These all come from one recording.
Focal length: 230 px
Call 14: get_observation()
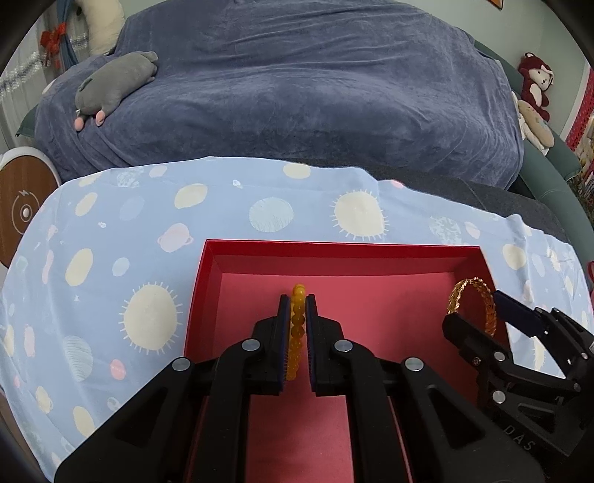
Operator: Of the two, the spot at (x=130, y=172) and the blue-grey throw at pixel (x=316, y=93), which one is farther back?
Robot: The blue-grey throw at pixel (x=316, y=93).
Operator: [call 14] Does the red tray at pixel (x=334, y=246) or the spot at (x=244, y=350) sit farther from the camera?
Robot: The red tray at pixel (x=334, y=246).
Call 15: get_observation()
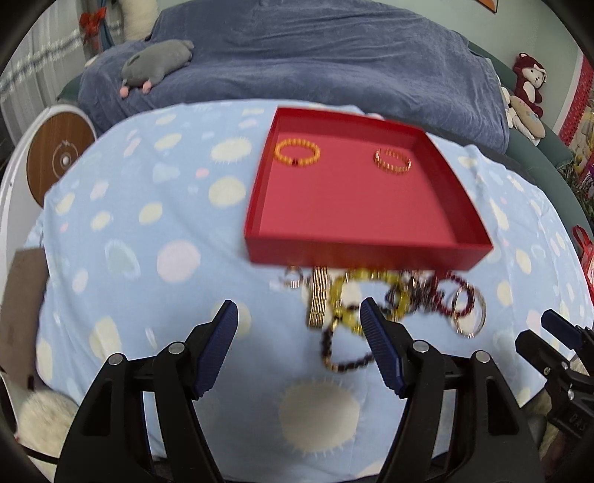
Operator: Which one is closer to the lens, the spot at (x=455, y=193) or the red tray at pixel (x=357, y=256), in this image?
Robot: The red tray at pixel (x=357, y=256).
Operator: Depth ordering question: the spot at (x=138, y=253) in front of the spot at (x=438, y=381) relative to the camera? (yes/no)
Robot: No.
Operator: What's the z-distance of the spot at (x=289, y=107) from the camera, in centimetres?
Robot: ~29.8 cm.
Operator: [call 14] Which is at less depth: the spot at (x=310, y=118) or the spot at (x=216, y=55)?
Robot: The spot at (x=310, y=118).
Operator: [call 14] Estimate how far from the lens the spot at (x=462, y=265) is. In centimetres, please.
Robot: ~18.5 cm.
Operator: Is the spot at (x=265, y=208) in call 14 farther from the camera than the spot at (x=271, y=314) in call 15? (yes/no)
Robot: Yes.
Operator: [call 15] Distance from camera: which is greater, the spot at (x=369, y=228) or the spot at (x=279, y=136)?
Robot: The spot at (x=279, y=136).
